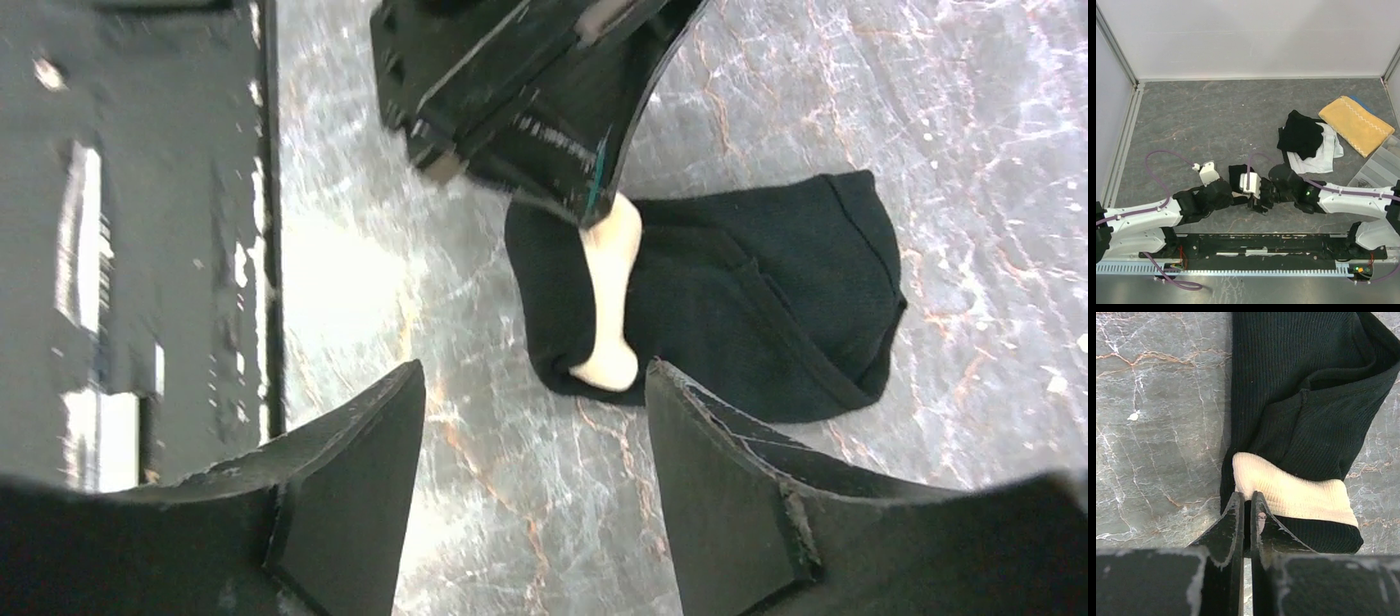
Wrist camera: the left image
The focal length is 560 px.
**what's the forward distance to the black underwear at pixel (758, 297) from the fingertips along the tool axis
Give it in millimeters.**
approx. 54 mm

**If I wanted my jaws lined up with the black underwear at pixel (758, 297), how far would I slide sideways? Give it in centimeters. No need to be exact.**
right: 8 cm

